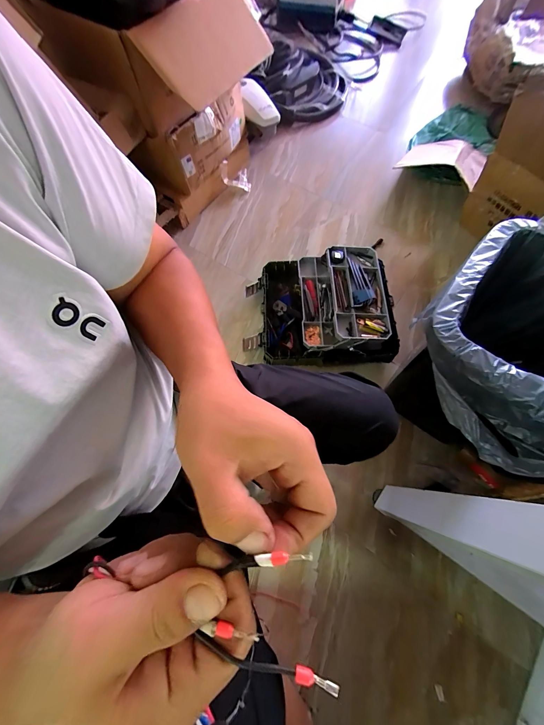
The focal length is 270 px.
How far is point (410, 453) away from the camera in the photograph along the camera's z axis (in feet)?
2.965

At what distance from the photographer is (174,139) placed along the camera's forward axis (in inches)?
41.70

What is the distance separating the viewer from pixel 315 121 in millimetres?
1667

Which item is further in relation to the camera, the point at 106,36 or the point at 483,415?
the point at 106,36

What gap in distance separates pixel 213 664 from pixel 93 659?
5.0 centimetres

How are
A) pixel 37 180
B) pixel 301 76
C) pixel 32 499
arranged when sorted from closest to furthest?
pixel 37 180 < pixel 32 499 < pixel 301 76

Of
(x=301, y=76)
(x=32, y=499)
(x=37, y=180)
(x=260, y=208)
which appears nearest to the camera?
(x=37, y=180)

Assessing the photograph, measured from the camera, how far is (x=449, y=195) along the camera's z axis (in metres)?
1.300

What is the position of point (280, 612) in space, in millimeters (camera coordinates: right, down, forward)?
(25, 732, 765)

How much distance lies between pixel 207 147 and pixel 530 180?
1.223m

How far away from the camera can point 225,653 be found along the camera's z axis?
0.115 m

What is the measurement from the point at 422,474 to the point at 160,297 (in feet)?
3.079

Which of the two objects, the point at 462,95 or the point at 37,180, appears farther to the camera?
the point at 462,95

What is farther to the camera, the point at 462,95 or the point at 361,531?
the point at 462,95

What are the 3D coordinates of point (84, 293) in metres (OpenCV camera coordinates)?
(-0.128, -0.046, 0.191)

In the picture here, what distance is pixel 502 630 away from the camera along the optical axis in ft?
2.327

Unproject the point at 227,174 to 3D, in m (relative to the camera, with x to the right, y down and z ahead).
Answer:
(-0.210, -0.902, 1.350)

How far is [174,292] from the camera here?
0.253 metres

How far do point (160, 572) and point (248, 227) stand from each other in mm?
1521

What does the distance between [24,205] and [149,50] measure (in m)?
1.094

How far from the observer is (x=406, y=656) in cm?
71.8

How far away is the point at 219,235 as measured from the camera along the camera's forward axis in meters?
1.374

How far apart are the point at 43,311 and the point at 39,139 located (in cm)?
9.2
